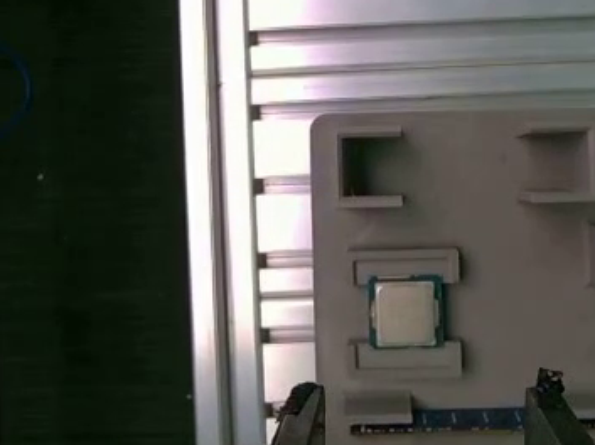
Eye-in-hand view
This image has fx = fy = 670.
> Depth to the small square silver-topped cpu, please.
33.9 centimetres or so.
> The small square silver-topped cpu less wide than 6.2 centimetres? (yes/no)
Yes
